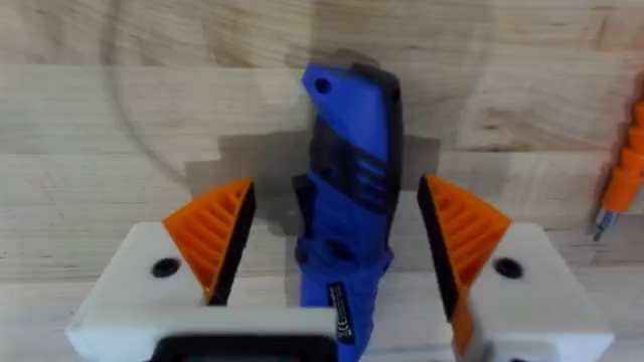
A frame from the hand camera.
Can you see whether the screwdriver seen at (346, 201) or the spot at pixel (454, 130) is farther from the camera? the spot at pixel (454, 130)
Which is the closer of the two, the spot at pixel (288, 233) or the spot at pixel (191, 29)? the spot at pixel (191, 29)
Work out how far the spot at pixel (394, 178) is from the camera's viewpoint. ~0.179 m
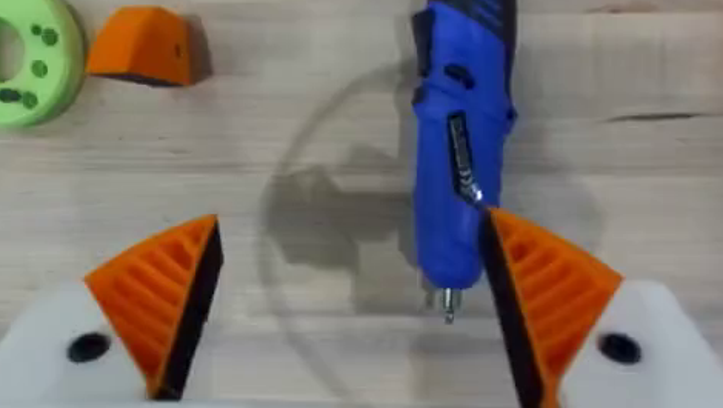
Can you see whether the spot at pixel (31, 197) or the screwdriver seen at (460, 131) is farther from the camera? the spot at pixel (31, 197)
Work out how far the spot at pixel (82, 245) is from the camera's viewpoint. ~0.352 m
